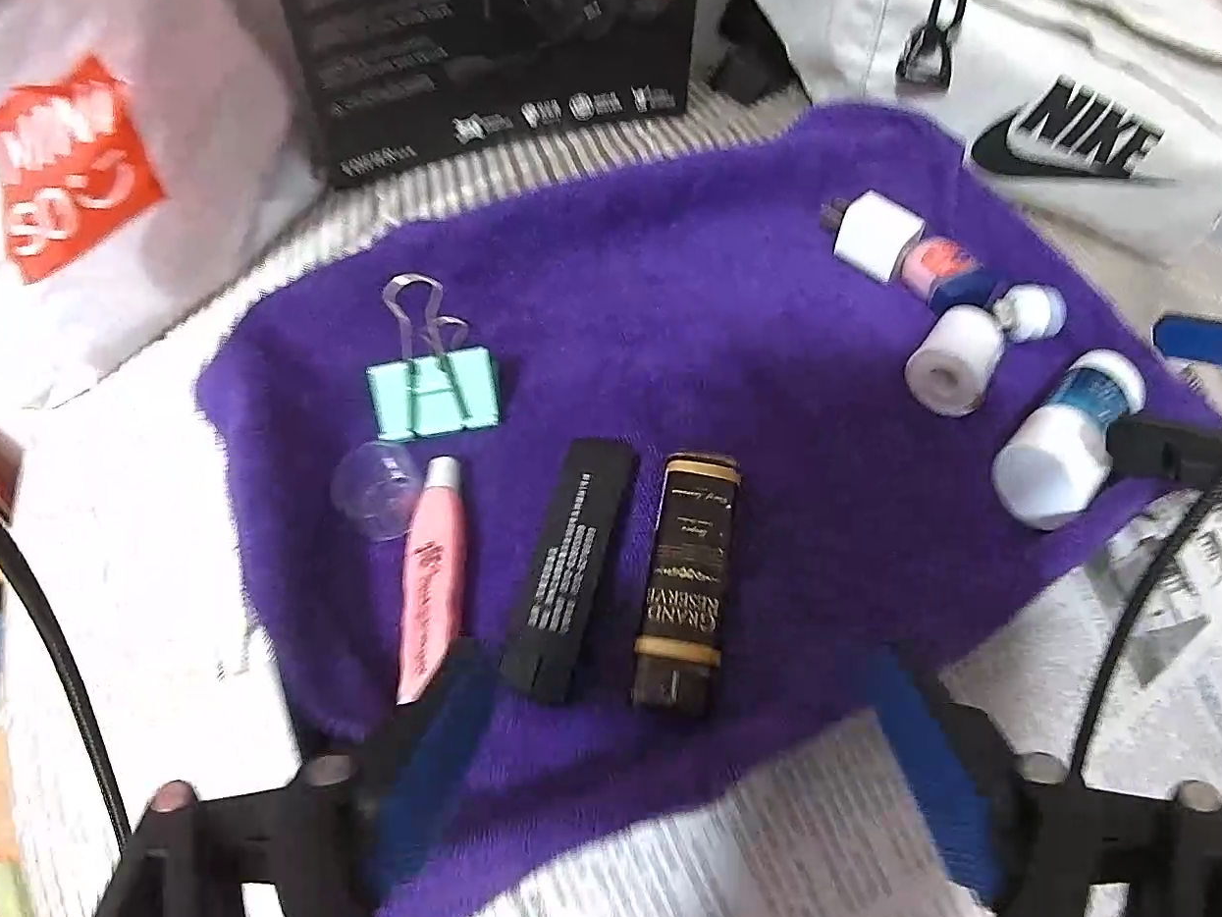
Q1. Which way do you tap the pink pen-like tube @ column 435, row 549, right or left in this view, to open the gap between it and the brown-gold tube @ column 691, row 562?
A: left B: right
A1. A

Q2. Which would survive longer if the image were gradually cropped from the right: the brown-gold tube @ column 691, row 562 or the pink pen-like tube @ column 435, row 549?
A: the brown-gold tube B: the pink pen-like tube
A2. B

